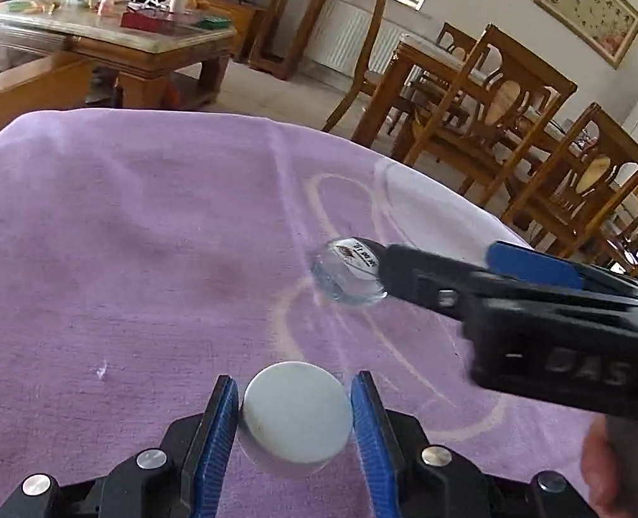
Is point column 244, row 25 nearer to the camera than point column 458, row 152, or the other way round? Point column 458, row 152.
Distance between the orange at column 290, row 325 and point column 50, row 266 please Not in frame.
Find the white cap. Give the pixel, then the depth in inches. column 295, row 416, 4.4 inches
